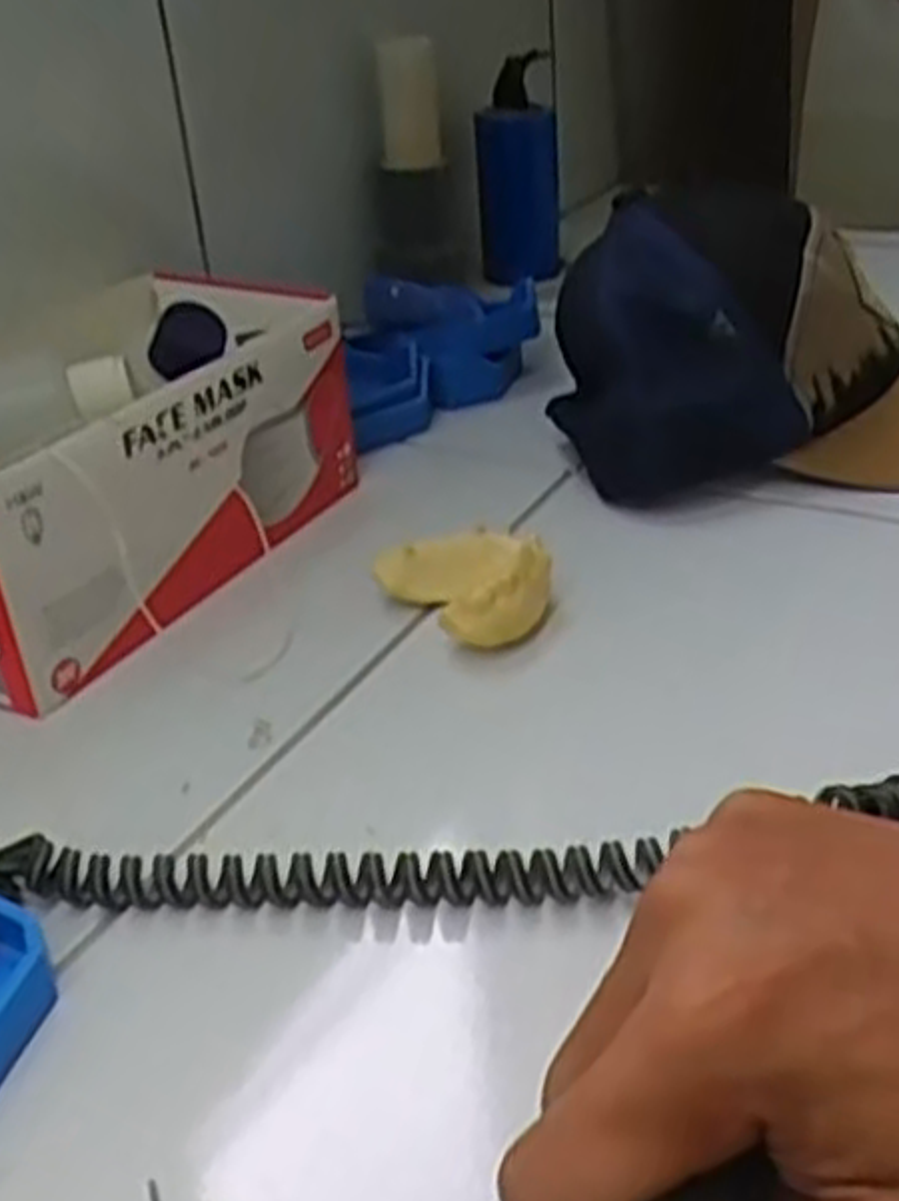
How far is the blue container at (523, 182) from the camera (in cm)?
80.2
